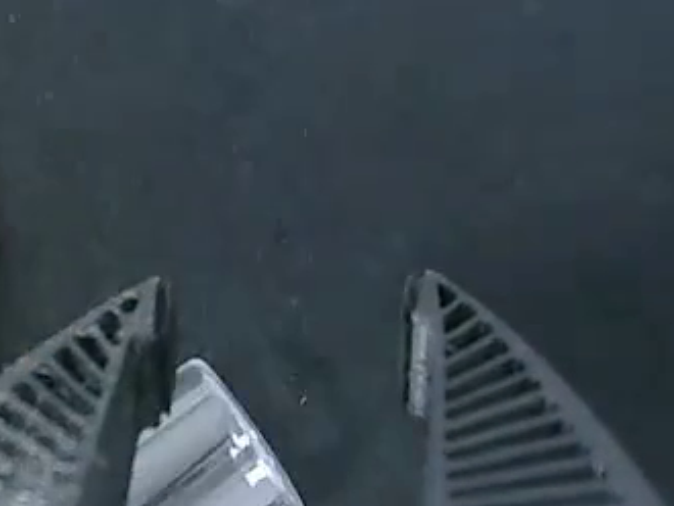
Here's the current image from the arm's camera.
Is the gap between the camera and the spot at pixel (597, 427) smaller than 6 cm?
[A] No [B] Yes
[A]
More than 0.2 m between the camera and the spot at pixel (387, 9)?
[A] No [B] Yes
[B]
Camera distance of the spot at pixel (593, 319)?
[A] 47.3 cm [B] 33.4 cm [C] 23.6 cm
[C]
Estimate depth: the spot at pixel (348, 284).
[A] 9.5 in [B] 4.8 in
[A]
